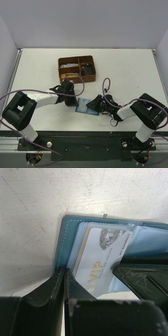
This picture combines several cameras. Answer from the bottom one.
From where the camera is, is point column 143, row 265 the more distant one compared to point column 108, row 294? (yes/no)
No.
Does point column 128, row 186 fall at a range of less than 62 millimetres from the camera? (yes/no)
No.
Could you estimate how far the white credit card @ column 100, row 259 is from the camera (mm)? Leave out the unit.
157
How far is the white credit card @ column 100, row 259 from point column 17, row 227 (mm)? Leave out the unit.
86
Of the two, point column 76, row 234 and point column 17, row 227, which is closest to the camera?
point column 17, row 227
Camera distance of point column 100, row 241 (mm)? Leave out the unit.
145
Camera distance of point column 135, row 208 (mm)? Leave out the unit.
166
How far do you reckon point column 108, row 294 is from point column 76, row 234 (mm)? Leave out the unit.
130
